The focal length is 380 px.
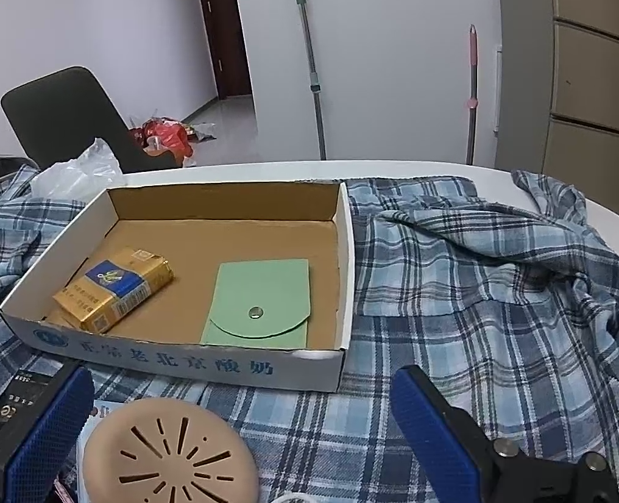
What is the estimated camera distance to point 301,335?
237mm

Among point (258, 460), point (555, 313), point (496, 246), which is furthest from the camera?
point (496, 246)

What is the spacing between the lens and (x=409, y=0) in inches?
41.68

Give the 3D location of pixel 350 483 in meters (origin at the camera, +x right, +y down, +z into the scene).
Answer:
(0.025, 0.114, 0.160)

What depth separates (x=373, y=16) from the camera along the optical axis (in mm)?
1115

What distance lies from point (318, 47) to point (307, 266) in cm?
118.8

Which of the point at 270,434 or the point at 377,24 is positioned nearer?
the point at 270,434

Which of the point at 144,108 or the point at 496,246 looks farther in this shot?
the point at 144,108

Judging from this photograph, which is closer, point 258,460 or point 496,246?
point 258,460

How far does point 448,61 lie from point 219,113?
2824 millimetres

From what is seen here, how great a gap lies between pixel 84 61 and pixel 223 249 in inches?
94.11

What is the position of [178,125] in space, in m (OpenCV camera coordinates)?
(-0.878, -0.883, 2.370)

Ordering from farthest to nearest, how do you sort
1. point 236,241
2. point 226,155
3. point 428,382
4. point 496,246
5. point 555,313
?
point 226,155
point 236,241
point 496,246
point 555,313
point 428,382

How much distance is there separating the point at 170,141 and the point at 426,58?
5.777ft

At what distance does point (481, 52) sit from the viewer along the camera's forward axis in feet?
3.65

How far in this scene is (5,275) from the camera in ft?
0.91

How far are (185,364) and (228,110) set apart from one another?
12.311 feet

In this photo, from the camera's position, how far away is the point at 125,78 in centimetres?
233.2

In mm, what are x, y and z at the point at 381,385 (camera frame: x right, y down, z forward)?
(45, 78, 210)

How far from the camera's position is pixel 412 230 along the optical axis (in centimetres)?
33.7

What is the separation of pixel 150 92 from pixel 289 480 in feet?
10.34

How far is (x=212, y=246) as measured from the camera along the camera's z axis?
0.32m

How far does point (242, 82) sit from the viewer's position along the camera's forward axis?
3.83 meters
